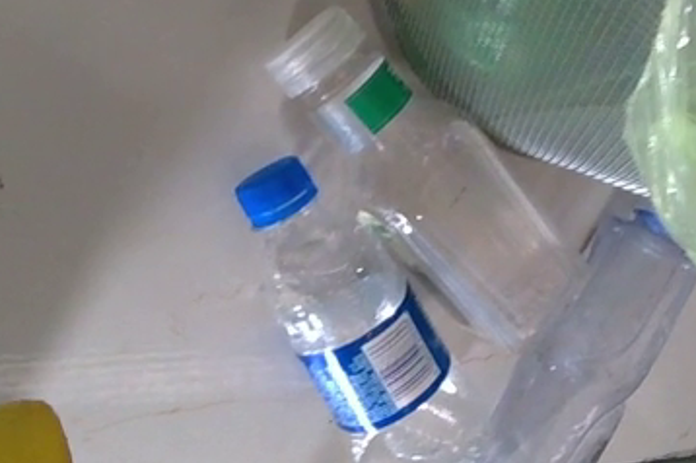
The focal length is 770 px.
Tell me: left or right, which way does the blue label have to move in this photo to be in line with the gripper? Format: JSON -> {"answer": "right"}
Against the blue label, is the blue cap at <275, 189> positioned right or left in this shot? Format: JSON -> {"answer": "left"}
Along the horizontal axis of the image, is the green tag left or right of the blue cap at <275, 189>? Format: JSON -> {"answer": "right"}
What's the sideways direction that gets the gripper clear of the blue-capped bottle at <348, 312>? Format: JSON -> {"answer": "right"}
